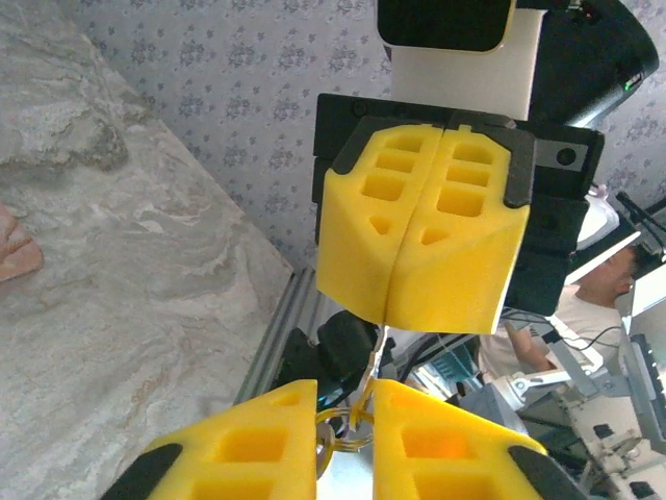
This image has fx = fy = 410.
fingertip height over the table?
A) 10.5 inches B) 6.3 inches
A
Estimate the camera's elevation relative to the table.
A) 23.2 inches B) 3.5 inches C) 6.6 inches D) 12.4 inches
D
